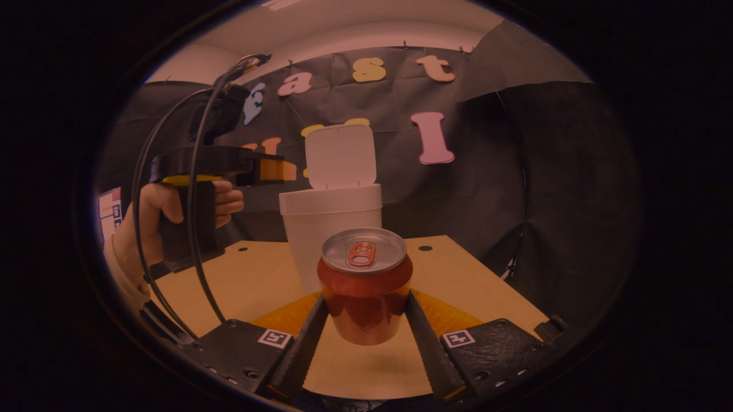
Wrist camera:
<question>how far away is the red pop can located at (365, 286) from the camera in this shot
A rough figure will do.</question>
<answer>10 cm</answer>
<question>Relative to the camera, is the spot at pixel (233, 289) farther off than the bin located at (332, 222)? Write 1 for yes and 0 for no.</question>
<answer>1</answer>
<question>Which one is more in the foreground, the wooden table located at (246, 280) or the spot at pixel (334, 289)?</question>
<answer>the spot at pixel (334, 289)</answer>
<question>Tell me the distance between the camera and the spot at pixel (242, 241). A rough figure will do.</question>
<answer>90 cm</answer>
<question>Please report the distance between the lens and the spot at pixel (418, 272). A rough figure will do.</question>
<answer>50 cm</answer>
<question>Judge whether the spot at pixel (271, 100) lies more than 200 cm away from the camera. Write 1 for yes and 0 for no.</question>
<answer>0</answer>
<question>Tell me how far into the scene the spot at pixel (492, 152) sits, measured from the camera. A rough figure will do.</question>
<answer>68 cm</answer>
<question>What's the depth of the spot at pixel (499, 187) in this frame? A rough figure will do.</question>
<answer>70 cm</answer>
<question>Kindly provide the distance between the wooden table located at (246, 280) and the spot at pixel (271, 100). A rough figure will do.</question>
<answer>115 cm</answer>
